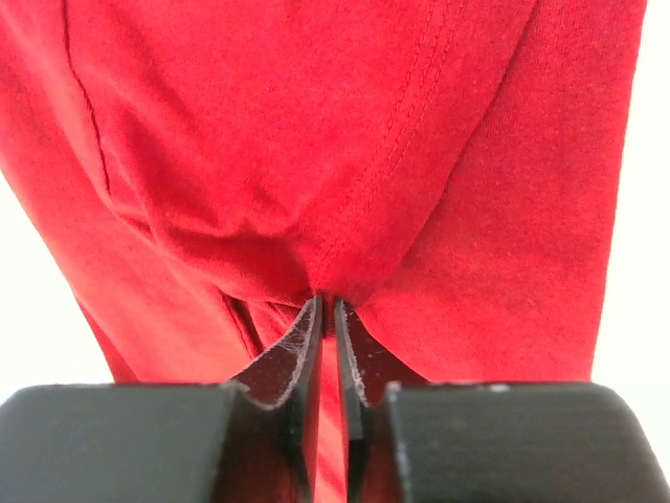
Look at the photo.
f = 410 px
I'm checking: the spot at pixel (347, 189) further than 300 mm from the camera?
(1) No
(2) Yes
(1) No
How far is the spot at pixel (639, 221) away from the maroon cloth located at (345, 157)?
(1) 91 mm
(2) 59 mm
(1) 91 mm
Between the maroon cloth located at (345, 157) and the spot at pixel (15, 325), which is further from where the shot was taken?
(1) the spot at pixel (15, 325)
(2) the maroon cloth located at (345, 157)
(1) the spot at pixel (15, 325)
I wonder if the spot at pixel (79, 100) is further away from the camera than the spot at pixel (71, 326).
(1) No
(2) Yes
(1) No
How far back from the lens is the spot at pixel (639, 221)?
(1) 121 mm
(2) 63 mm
(1) 121 mm
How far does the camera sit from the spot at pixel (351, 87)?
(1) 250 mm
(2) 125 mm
(2) 125 mm
